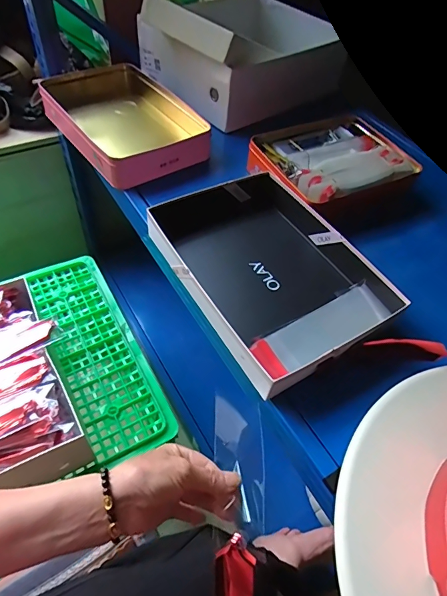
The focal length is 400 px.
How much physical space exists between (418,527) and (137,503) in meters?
0.257

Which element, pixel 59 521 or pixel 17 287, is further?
pixel 17 287

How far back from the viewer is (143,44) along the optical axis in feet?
2.734

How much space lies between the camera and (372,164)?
0.646 m

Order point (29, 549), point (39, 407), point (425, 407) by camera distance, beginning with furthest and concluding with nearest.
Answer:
1. point (39, 407)
2. point (425, 407)
3. point (29, 549)

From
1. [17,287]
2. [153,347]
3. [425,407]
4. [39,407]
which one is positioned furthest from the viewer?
[153,347]

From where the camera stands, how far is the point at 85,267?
2.815ft

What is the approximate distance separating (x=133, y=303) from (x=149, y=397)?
0.597 meters

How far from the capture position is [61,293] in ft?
2.684

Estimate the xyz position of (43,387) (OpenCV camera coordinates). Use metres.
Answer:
(-0.267, 0.133, 0.589)

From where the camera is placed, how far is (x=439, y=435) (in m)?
0.411

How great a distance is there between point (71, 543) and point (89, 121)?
75.6 centimetres

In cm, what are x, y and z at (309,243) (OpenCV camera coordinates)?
(13.4, -8.6, 61.6)

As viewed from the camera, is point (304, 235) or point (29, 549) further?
point (304, 235)

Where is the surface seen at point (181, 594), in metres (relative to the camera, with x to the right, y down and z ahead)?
(-0.043, 0.302, 0.403)

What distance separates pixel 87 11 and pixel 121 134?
0.241 m

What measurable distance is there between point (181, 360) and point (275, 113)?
0.664 metres

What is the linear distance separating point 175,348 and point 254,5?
905mm

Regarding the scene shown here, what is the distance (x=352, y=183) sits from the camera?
24.34 inches

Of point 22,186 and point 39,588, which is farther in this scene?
point 22,186

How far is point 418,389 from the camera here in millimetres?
446

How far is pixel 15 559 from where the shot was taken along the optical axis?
29.5 centimetres

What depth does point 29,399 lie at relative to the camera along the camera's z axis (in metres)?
0.577
